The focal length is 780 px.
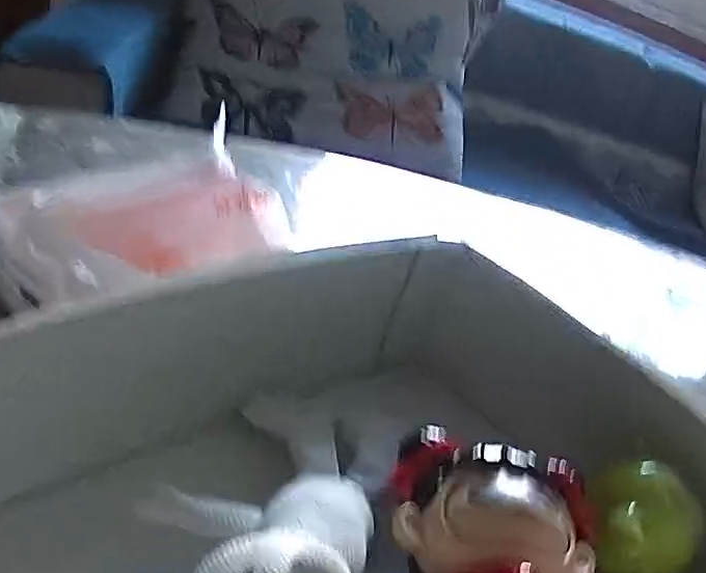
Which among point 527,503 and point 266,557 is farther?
point 527,503

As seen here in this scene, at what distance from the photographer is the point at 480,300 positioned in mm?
339

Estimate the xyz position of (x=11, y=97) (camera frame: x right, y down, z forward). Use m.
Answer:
(-0.530, -0.326, 1.122)

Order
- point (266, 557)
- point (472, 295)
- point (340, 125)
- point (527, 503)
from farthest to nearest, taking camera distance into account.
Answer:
point (340, 125)
point (472, 295)
point (527, 503)
point (266, 557)

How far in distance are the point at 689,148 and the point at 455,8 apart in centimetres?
77.4

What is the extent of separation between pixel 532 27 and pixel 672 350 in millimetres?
1501

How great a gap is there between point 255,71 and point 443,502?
55.37 inches

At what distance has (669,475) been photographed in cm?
25.7

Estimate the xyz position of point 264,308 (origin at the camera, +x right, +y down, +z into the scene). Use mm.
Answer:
(-31, 8, 273)

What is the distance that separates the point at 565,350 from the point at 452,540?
4.87 inches

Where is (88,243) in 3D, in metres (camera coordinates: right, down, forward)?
(-0.100, -0.020, 0.285)

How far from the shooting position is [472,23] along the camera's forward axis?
160.1cm

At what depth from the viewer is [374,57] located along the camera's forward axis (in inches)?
60.94

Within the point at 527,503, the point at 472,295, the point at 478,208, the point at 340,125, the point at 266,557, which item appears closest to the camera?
the point at 266,557

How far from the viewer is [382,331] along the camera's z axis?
335mm

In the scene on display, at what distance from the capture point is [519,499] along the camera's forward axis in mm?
220

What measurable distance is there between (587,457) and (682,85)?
182.3 cm

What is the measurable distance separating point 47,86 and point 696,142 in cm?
157.0

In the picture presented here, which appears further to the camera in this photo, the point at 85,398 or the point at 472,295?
the point at 472,295

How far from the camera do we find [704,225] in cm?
184.1

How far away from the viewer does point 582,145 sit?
1.879 m

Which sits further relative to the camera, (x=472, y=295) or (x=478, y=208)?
(x=478, y=208)

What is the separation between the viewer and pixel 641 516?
24.5 cm
